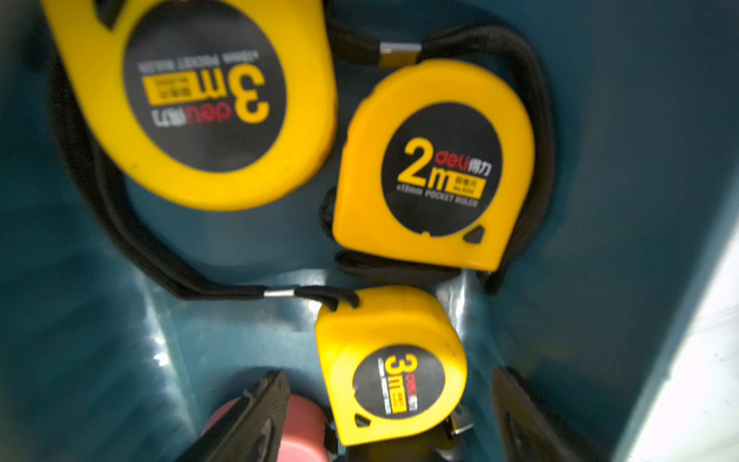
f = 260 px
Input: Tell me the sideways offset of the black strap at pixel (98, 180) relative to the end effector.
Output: left 8.5 cm
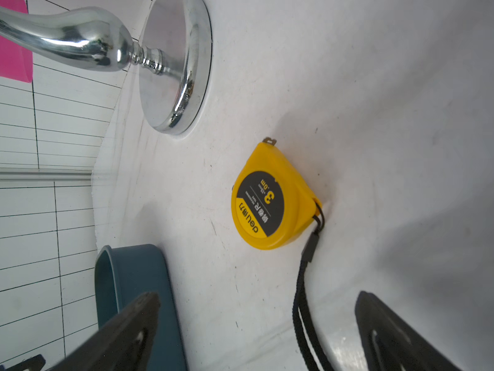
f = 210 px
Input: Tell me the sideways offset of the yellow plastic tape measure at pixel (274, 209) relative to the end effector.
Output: right 0.9 cm
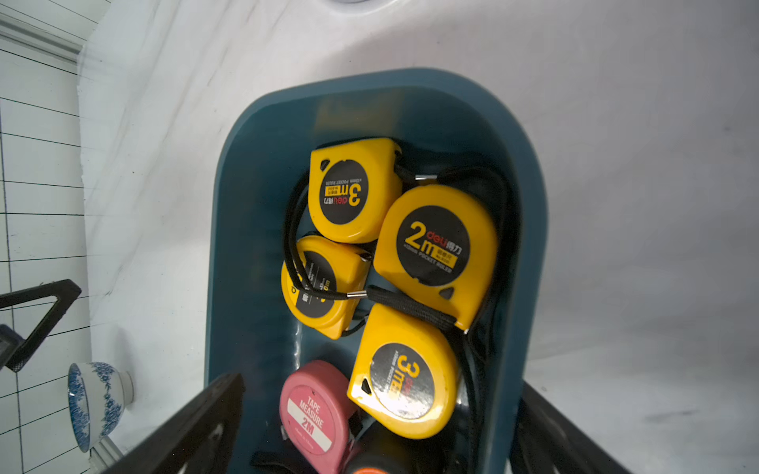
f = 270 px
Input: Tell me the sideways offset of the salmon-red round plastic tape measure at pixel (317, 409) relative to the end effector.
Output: left 3.1 cm
